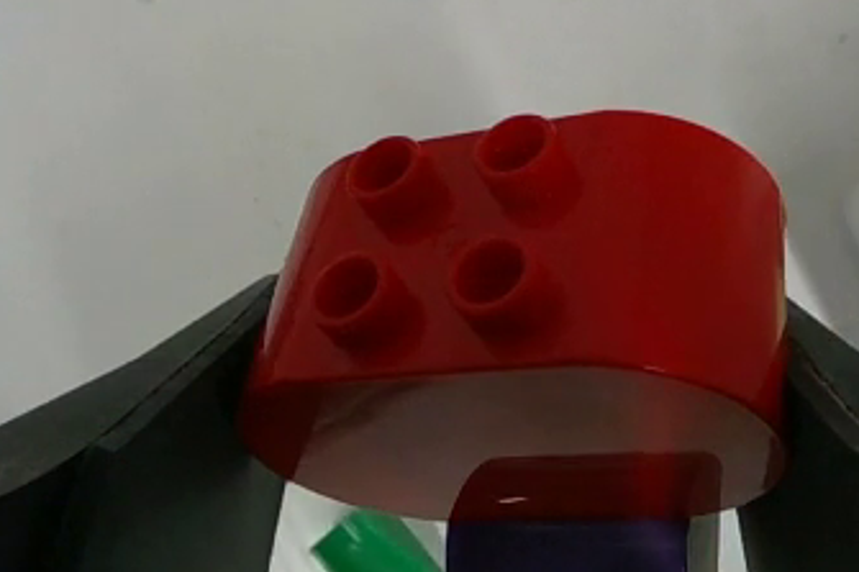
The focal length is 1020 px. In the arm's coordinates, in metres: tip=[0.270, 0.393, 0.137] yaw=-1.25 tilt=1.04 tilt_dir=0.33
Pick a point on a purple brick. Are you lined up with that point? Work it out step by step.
Purple brick: pixel (580, 570)
Spot straight below the gripper: (510, 294)
Error right in the image ≈ 0.009 m
Error up in the image ≈ -0.033 m
Image right, in the arm's axes = (cos(yaw), sin(yaw)) = (cos(-1.25), sin(-1.25)) = (0.315, -0.949)
Image up, in the arm's axes = (-sin(yaw), cos(yaw)) = (0.949, 0.315)
Move = error right × image right + error up × image up = 0.009 × (0.315, -0.949) + (-0.033) × (0.949, 0.315) = (-0.028, -0.019) m
Target = tip + move = (0.270, 0.393) + (-0.028, -0.019) = (0.242, 0.374) m
Length of the move = √((-0.028)² + (-0.019)²) = 0.034 m
Lined up (within 0.02 m)? 0.034 ≥ 0.02, so no
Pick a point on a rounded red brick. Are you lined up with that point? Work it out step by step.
Rounded red brick: pixel (516, 286)
Spot straight below the gripper: (510, 294)
Error right in the image ≈ 0.004 m
Error up in the image ≈ -0.001 m
Image right, in the arm's axes = (cos(yaw), sin(yaw)) = (cos(-1.25), sin(-1.25)) = (0.315, -0.949)
Image up, in the arm's axes = (-sin(yaw), cos(yaw)) = (0.949, 0.315)
Move = error right × image right + error up × image up = 0.004 × (0.315, -0.949) + (-0.001) × (0.949, 0.315) = (0.000, -0.004) m
Target = tip + move = (0.270, 0.393) + (0.000, -0.004) = (0.270, 0.389) m
Length of the move = √(0.000² + (-0.004)²) = 0.004 m
Lined up (within 0.02 m)? 0.004 < 0.02, so yes
